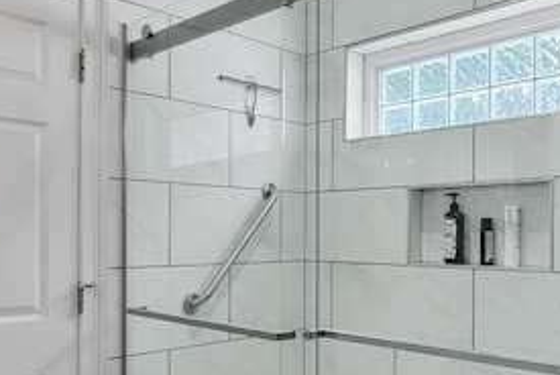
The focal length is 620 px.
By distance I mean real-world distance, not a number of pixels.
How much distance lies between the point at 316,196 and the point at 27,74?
35.5 inches

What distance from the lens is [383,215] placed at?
2.29m

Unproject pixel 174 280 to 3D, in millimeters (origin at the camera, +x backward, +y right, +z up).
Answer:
(-1937, -345, -301)

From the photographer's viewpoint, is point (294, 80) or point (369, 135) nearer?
point (294, 80)

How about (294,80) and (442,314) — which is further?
(442,314)

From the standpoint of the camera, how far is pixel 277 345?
1.63 meters

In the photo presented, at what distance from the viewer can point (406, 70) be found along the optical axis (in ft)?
7.82

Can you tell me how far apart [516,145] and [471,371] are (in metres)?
0.73

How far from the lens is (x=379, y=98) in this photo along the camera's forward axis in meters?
2.42

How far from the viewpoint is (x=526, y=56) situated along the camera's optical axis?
2.11 metres

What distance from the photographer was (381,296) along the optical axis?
2.25 metres

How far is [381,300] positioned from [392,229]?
258 millimetres

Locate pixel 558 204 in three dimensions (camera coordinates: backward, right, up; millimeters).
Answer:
(-1956, 810, -62)

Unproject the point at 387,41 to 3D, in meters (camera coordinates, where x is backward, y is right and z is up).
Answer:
(-2.33, 0.37, 0.51)

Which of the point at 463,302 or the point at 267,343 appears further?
the point at 463,302

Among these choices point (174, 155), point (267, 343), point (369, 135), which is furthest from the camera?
point (369, 135)

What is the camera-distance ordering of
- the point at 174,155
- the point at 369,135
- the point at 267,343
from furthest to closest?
the point at 369,135 → the point at 174,155 → the point at 267,343

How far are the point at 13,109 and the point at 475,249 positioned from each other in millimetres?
1518

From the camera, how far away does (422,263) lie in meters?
2.22

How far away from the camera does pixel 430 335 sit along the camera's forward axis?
2.16m

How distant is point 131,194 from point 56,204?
0.90ft

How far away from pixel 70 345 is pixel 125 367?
0.75 feet

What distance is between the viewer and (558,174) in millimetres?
1958
